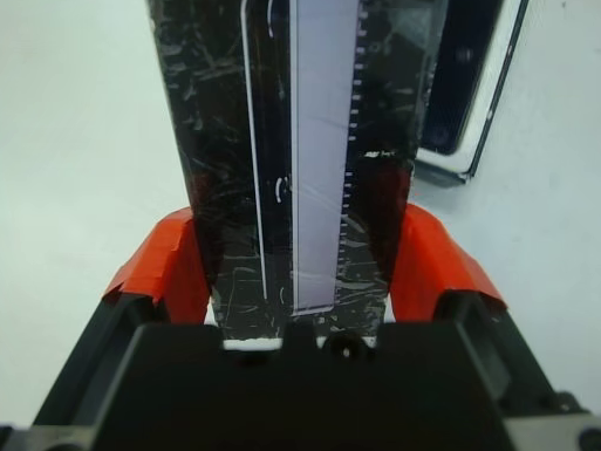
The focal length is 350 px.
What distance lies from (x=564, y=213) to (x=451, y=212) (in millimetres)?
70

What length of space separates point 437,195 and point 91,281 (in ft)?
0.642

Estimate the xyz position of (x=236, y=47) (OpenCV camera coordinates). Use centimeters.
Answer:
(-1.4, -3.9, 7.9)

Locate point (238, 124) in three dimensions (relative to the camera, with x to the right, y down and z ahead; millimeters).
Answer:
(-15, -25, 88)

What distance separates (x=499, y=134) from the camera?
20.9cm

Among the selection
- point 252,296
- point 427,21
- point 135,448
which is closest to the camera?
point 135,448

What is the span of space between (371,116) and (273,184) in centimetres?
3.0

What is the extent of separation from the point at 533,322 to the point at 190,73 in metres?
0.222

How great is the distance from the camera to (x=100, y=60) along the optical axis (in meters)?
0.192

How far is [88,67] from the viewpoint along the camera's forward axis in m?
0.192

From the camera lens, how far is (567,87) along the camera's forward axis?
214 millimetres

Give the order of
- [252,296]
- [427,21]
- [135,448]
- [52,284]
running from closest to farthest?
[135,448] < [427,21] < [252,296] < [52,284]

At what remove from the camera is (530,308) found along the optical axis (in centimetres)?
20.4

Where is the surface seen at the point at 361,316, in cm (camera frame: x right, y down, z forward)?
(2.1, 3.1, 11.8)

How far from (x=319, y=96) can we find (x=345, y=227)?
0.037 metres

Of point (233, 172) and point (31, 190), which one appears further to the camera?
point (31, 190)

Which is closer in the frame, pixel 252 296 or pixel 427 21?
pixel 427 21

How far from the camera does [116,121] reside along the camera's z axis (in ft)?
0.627

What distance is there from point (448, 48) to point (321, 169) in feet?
0.459

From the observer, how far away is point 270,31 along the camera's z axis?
0.078 metres

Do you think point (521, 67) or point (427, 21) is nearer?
point (427, 21)

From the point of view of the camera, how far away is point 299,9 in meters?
0.076

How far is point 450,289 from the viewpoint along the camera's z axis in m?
0.081
